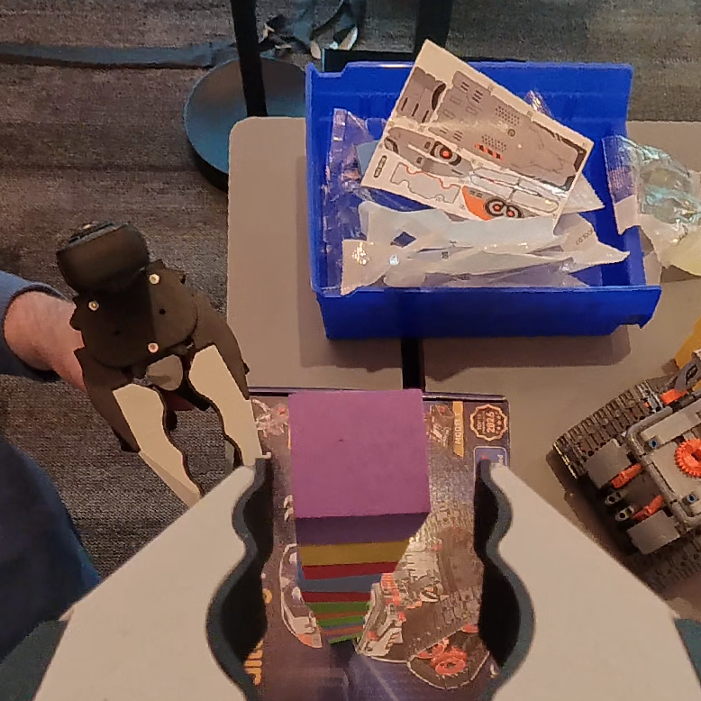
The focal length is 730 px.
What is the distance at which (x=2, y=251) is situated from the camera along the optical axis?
197.9 cm

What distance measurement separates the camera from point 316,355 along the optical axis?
68.4 centimetres

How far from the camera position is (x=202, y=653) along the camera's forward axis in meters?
0.08

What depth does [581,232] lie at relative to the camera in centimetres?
65.7

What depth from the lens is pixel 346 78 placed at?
0.70 m

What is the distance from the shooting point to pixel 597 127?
74.3 centimetres

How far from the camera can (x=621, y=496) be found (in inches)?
22.66
